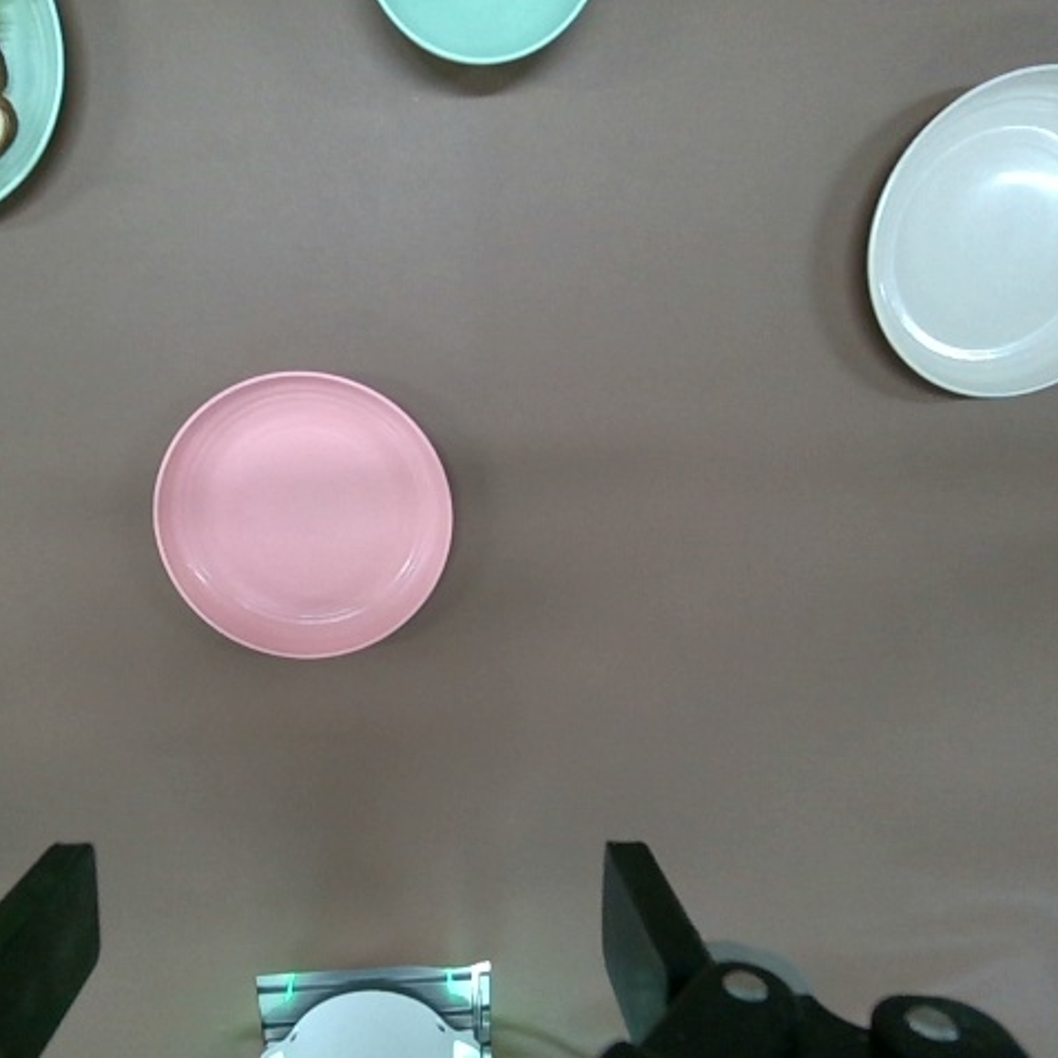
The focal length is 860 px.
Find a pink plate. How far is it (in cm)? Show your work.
Position in the image: (304, 516)
Endpoints: (156, 514), (450, 514)
Apparent size = 450 - 156 = 294 px
Real size ≈ 19.6 cm
Distance from the camera = focal length * real size / apparent size = 860 * 19.6 / 294 = 57.3 cm
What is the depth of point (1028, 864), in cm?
69.4
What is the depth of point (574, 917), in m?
0.696
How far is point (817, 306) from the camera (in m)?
0.563
